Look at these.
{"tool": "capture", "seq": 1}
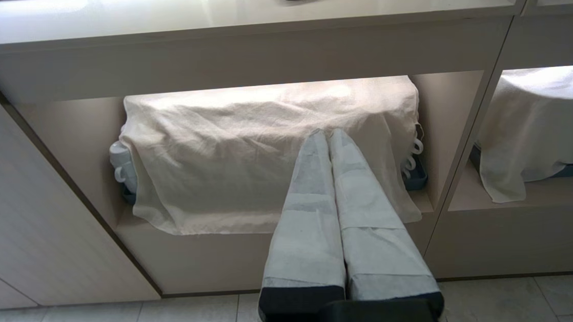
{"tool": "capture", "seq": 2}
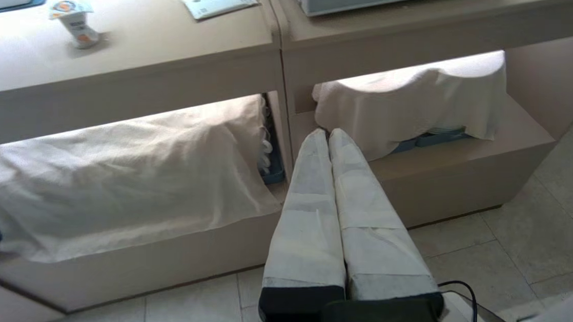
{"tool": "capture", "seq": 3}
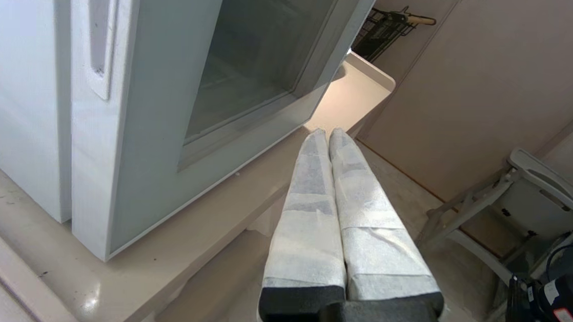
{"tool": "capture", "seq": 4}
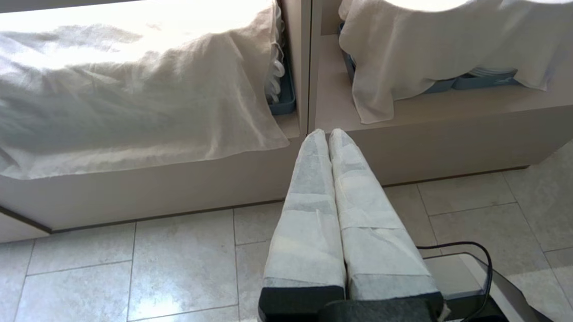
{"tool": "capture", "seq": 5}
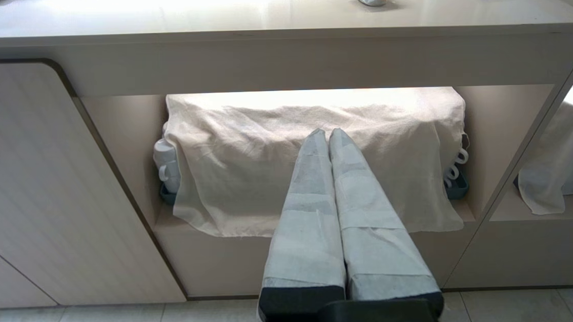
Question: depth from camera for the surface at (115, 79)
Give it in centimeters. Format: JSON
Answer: {"estimate_cm": 55.1}

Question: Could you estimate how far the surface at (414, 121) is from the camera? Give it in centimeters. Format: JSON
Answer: {"estimate_cm": 76.7}

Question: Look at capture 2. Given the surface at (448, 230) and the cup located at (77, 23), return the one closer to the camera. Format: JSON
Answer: {"estimate": "cup located at (77, 23)"}

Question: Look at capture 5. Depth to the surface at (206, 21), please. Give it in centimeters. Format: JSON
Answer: {"estimate_cm": 51.8}

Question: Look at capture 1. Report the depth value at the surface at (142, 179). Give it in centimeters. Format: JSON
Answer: {"estimate_cm": 85.0}

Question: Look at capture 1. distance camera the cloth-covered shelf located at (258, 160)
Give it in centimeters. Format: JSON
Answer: {"estimate_cm": 81.5}

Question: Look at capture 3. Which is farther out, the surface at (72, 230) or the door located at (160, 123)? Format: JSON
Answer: {"estimate": "surface at (72, 230)"}

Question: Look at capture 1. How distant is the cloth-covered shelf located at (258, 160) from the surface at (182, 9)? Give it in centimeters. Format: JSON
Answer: {"estimate_cm": 37.4}

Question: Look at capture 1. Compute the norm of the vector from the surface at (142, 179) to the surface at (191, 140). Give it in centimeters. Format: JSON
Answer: {"estimate_cm": 16.6}

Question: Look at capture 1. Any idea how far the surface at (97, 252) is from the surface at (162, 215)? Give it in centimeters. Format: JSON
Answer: {"estimate_cm": 22.6}

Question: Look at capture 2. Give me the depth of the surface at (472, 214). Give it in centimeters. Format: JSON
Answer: {"estimate_cm": 132.0}

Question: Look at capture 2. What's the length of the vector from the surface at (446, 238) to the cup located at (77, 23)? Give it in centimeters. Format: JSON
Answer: {"estimate_cm": 131.1}

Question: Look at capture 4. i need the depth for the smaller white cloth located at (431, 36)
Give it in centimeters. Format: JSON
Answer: {"estimate_cm": 70.4}

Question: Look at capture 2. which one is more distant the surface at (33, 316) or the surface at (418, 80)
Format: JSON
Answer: {"estimate": "surface at (33, 316)"}

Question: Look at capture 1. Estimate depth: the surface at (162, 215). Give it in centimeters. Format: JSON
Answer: {"estimate_cm": 87.0}

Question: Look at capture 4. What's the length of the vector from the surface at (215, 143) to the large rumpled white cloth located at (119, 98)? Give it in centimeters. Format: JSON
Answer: {"estimate_cm": 22.4}

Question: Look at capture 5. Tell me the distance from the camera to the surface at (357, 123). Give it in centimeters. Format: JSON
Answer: {"estimate_cm": 81.0}

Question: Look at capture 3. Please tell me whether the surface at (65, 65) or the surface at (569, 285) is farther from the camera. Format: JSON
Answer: {"estimate": "surface at (569, 285)"}

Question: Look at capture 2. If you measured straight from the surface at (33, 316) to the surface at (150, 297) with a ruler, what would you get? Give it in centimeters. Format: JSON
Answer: {"estimate_cm": 35.0}

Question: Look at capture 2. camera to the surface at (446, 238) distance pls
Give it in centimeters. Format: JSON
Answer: {"estimate_cm": 127.0}

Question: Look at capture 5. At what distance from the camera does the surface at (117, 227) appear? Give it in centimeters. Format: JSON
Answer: {"estimate_cm": 81.7}

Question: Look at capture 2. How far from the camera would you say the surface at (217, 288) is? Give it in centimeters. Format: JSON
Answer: {"estimate_cm": 121.3}

